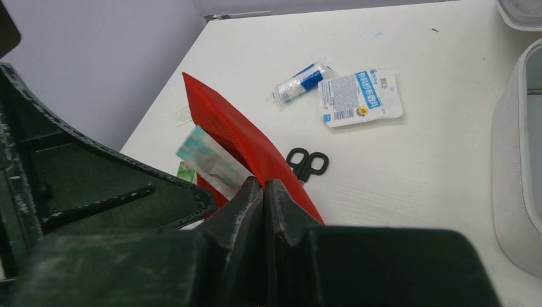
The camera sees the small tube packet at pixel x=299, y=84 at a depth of 45.0 cm.
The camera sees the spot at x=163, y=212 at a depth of 14.3 cm.
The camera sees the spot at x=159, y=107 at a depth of 60.4 cm.
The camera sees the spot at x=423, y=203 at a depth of 31.4 cm.
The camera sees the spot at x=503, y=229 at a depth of 25.7 cm.
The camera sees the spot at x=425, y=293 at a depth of 3.0 cm.
